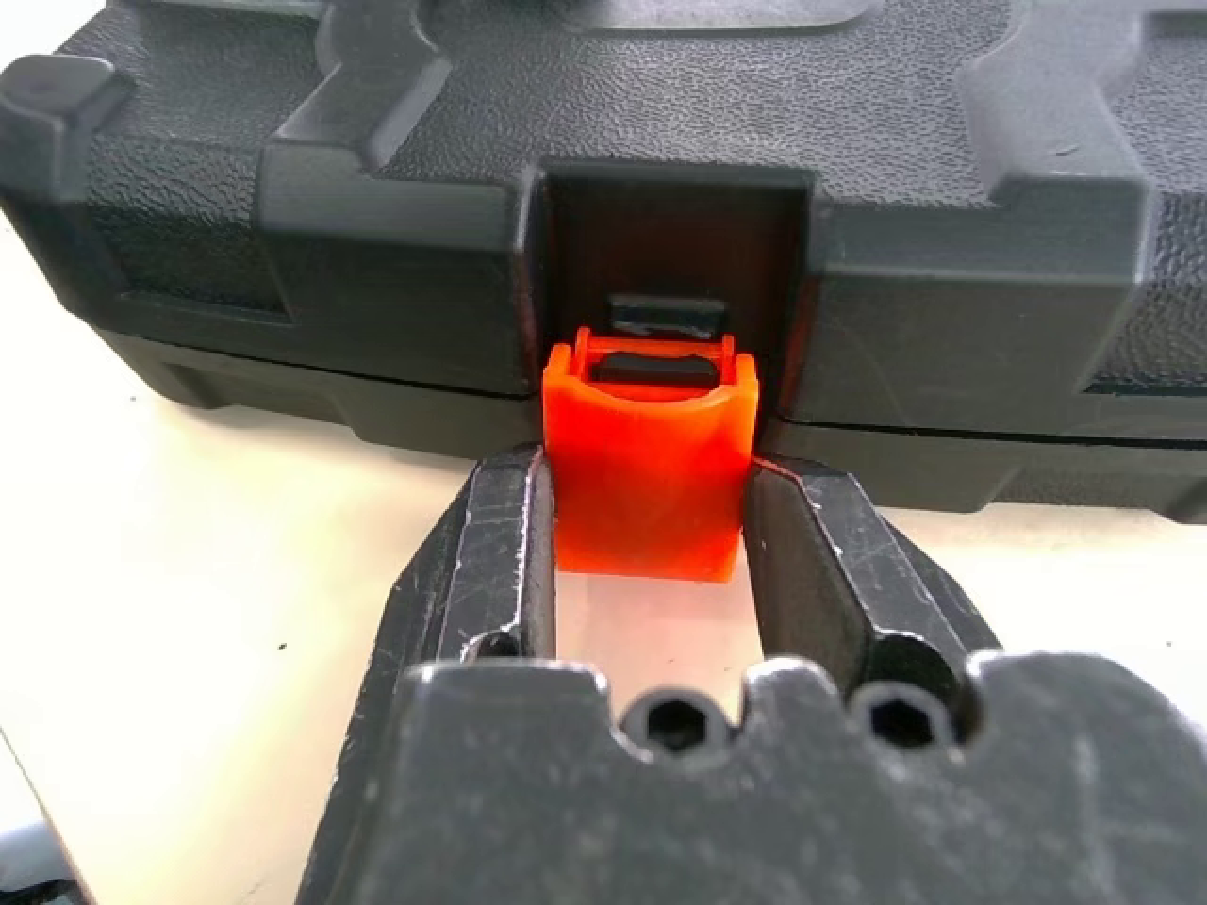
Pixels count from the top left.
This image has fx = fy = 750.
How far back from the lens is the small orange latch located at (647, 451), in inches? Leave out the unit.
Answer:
4.0
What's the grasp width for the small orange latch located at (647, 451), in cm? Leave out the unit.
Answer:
2.8
